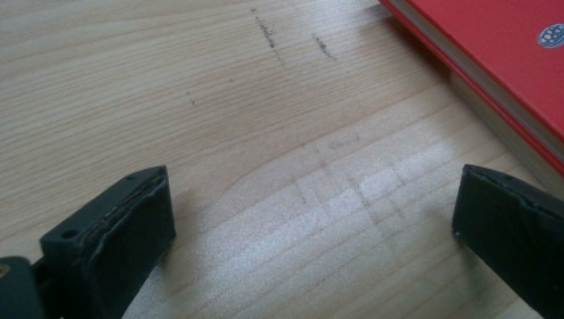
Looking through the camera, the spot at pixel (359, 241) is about 9 cm away.
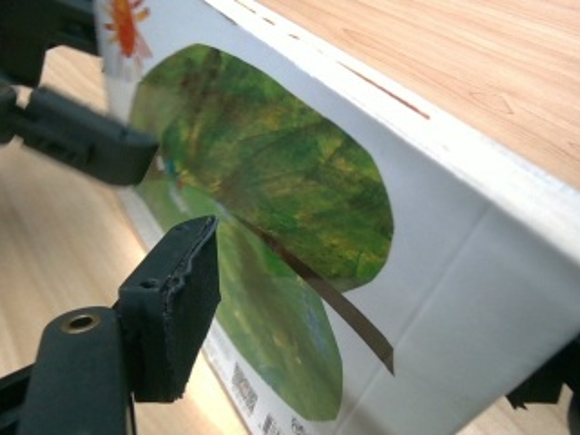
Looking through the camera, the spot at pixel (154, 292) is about 7 cm away.
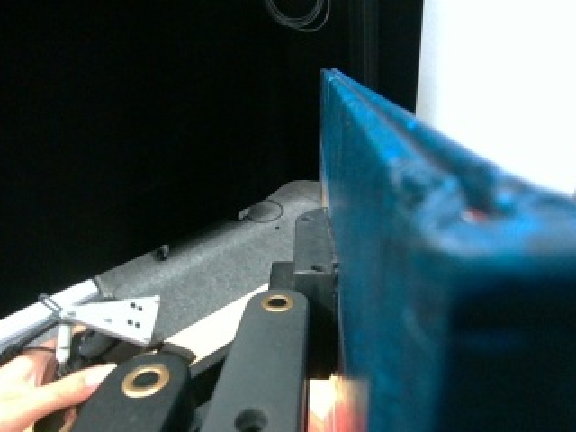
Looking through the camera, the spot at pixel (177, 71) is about 128 cm away.
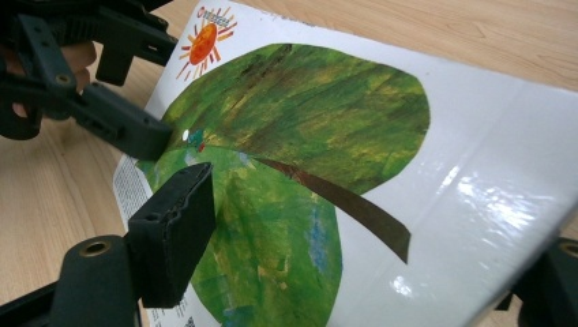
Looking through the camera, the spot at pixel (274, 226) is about 8 cm away.
